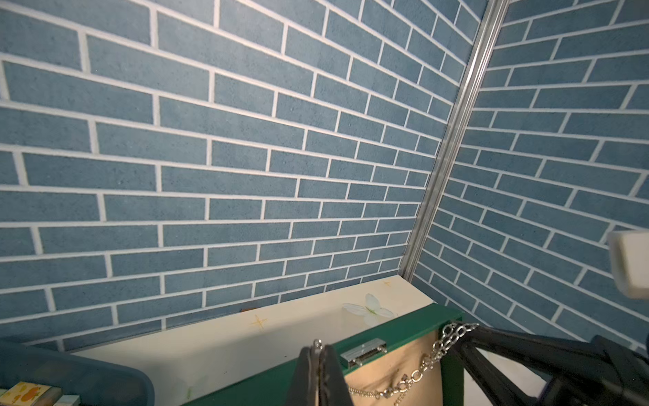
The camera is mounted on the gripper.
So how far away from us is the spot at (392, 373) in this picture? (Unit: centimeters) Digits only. 16.4
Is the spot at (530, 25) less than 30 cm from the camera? no
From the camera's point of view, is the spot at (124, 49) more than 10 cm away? yes
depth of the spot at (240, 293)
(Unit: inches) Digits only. 16.9
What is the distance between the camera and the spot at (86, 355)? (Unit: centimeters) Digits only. 29.7
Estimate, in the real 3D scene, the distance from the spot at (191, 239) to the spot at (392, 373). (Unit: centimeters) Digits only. 32.3
